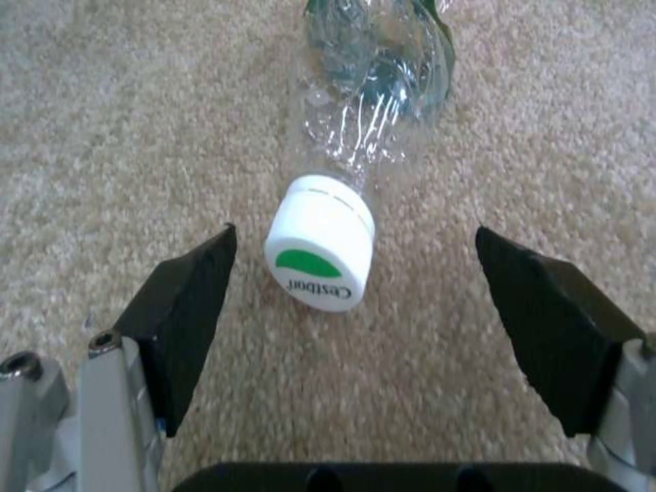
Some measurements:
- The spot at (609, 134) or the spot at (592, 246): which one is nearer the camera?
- the spot at (592, 246)
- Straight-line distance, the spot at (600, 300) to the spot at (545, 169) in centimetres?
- 9.1 centimetres
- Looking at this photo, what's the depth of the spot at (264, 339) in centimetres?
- 12.0 centimetres
